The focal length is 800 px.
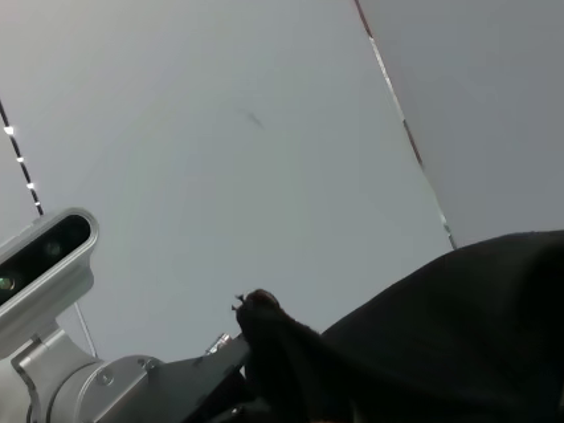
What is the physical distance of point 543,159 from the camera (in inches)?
30.12

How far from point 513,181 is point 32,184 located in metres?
0.482

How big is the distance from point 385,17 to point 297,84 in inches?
4.82

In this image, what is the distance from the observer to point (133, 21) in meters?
0.844

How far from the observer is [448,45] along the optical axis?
827 millimetres

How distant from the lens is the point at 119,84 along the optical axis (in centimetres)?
83.5

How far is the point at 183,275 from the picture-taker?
2.743 feet

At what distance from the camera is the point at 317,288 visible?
87.6 centimetres

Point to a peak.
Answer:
(252,312)

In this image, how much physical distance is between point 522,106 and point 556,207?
10.2cm

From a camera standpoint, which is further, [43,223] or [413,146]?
[413,146]

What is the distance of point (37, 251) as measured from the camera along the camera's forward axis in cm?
34.7

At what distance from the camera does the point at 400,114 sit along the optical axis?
921 mm

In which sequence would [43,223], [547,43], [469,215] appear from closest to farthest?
[43,223] → [547,43] → [469,215]

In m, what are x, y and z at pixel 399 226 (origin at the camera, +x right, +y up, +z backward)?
(0.133, -0.017, -0.909)

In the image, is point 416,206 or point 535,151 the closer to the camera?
point 535,151

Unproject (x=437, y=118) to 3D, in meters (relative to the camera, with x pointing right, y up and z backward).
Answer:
(0.170, 0.102, -0.880)

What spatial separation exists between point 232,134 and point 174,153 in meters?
0.067
